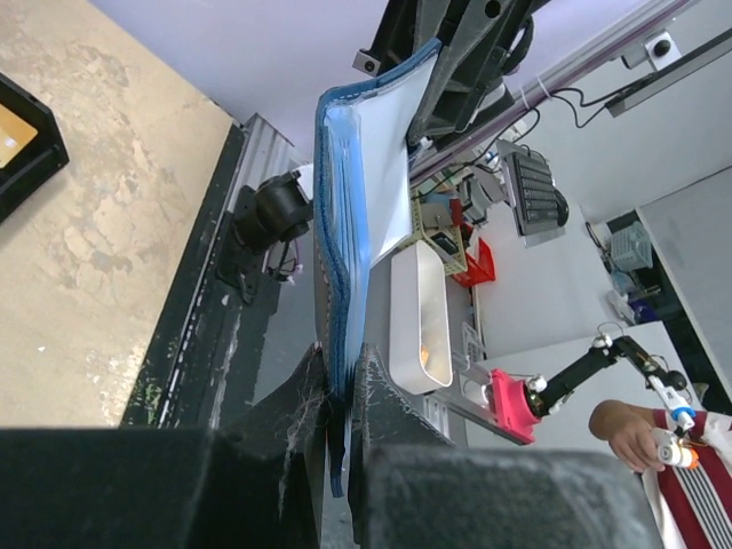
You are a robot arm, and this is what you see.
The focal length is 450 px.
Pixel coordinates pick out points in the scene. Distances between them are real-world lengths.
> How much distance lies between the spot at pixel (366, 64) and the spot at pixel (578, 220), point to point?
Approximately 322.5 cm
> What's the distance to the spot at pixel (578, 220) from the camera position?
Approximately 312.5 cm
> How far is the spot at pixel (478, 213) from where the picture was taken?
Approximately 156.7 cm
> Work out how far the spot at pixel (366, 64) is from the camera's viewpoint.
Approximately 26.4 cm
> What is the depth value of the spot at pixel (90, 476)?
Approximately 3.1 cm
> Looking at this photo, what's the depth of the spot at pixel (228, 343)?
Approximately 60.3 cm
